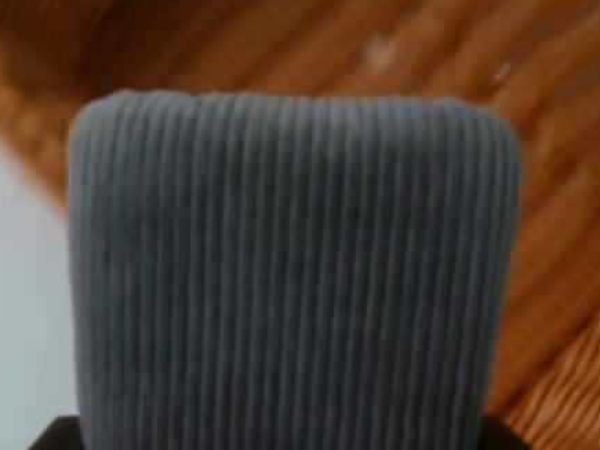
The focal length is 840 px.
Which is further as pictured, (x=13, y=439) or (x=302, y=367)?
(x=13, y=439)

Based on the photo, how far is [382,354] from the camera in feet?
0.281

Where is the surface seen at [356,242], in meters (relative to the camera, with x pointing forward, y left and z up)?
(0.084, -0.006, -0.002)

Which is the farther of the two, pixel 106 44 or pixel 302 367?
pixel 106 44

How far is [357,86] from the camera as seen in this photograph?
0.334m

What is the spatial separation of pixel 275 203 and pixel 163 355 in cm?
1.9

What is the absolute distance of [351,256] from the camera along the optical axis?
0.275ft

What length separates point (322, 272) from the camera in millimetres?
84

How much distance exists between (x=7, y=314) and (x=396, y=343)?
0.902 ft

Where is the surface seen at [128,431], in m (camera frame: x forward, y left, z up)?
(0.086, 0.018, -0.021)

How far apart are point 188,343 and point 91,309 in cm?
1.0

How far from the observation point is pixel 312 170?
0.271 ft

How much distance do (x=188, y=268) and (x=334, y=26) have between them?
0.267 m

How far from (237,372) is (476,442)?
2.7cm

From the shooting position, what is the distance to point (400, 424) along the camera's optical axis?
0.087 meters

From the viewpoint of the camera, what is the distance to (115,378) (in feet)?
0.279

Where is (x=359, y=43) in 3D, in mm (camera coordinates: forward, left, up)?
(336, -23, 72)

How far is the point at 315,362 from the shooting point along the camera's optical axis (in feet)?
0.280

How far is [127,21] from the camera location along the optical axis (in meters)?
0.321

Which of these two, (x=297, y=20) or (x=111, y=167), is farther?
(x=297, y=20)

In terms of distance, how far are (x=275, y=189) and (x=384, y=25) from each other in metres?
0.269
